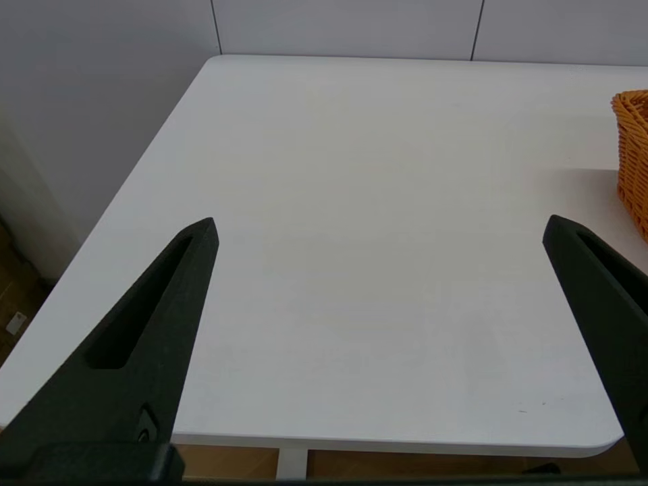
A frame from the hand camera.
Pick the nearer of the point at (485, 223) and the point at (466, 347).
point at (466, 347)
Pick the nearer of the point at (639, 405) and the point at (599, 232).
point at (639, 405)
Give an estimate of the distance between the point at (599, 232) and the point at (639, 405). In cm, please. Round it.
38
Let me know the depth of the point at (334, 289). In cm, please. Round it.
35
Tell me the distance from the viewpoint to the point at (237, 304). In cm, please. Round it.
35
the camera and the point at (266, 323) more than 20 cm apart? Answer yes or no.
Yes
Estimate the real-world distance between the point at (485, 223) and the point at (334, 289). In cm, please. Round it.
17
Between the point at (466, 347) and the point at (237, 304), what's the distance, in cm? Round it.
18
